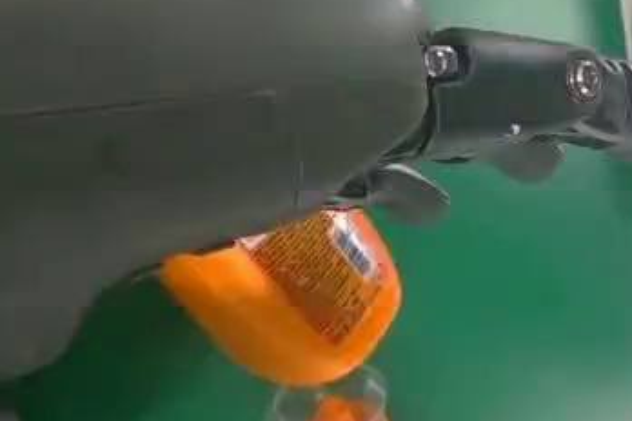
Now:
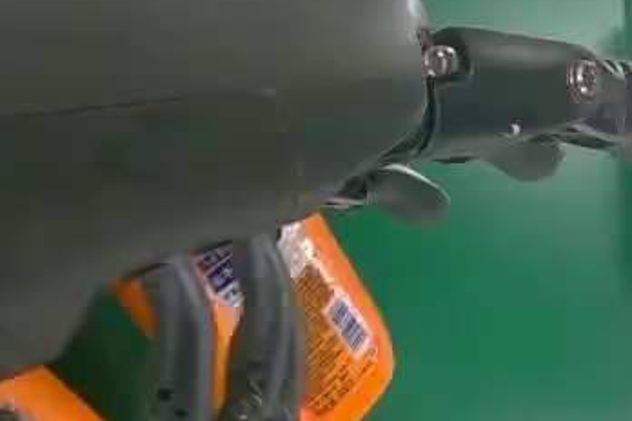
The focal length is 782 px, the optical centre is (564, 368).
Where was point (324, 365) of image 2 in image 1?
[335, 289]
